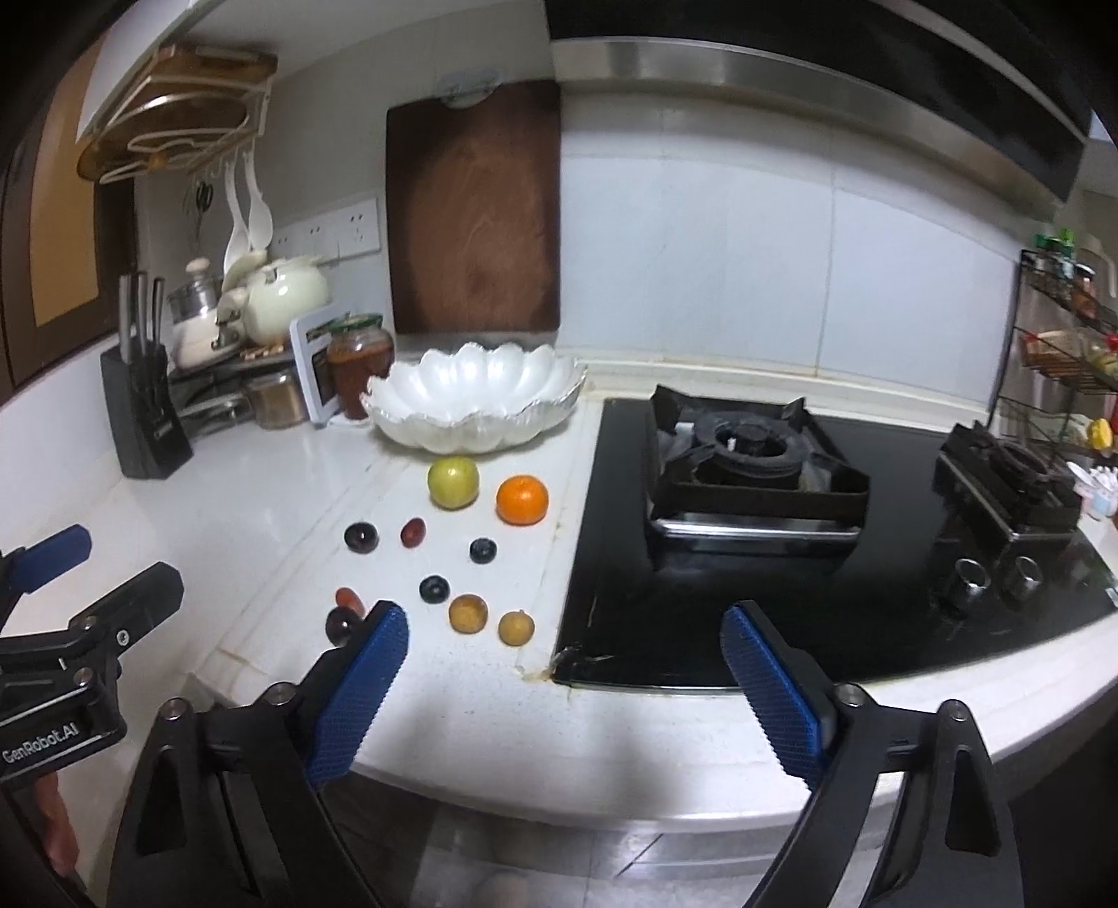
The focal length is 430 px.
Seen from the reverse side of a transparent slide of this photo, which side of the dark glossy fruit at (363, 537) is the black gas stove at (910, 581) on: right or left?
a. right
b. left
b
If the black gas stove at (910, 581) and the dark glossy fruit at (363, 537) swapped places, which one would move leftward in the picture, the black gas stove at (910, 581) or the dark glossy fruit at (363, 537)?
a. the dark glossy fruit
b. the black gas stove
b
